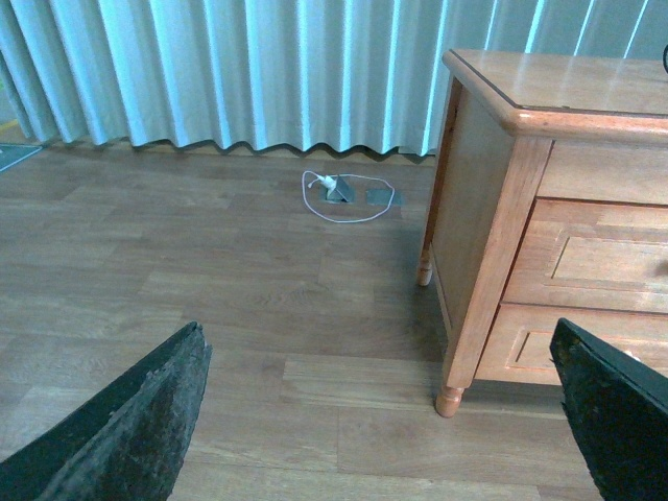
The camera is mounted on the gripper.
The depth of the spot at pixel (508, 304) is 53.3 cm.
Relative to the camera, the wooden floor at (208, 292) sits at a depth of 97.0 cm.
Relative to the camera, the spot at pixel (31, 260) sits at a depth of 105.5 cm.
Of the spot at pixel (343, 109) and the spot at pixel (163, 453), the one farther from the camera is the spot at pixel (343, 109).
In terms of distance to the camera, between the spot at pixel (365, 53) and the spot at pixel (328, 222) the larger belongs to the spot at pixel (365, 53).
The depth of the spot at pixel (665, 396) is 7.1 cm.
